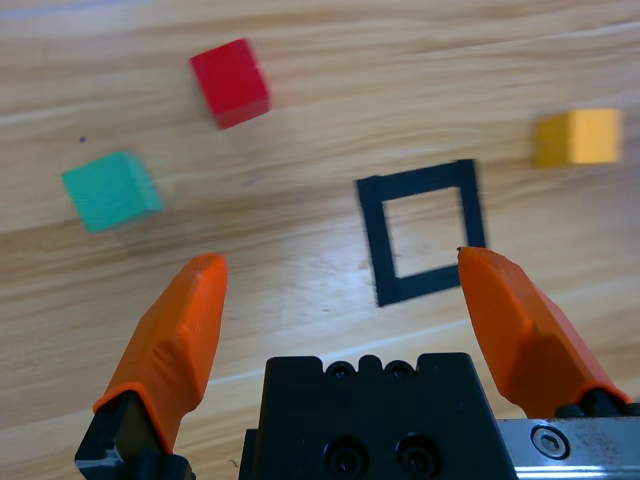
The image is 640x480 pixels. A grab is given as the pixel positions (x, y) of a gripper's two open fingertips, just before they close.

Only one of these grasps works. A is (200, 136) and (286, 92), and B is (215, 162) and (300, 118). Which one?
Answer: A

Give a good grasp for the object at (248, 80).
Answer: [[192, 107], [273, 76]]

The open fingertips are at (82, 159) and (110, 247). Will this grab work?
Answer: Yes

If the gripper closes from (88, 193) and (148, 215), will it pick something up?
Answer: No

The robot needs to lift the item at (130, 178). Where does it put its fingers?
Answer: [[72, 218], [172, 170]]

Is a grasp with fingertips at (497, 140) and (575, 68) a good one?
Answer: No

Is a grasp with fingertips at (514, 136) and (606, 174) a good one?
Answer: Yes

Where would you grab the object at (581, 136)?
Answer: [[569, 180], [575, 107]]

